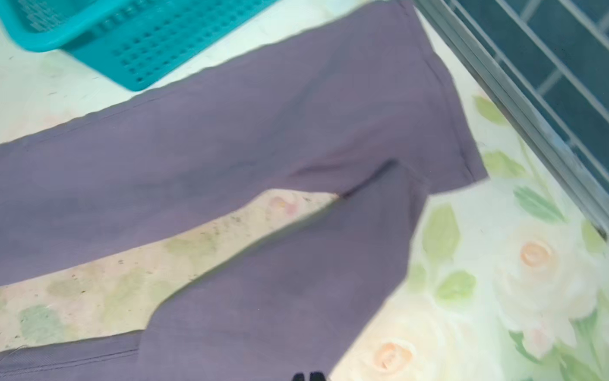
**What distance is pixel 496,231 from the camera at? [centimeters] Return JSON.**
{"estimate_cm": 25.7}

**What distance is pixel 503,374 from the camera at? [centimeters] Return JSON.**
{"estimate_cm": 22.0}

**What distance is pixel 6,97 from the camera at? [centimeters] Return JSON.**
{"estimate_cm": 34.3}

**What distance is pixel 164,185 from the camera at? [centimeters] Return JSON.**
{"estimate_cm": 29.3}

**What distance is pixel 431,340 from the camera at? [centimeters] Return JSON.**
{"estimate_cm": 23.1}

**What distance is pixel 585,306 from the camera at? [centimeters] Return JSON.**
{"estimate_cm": 23.4}

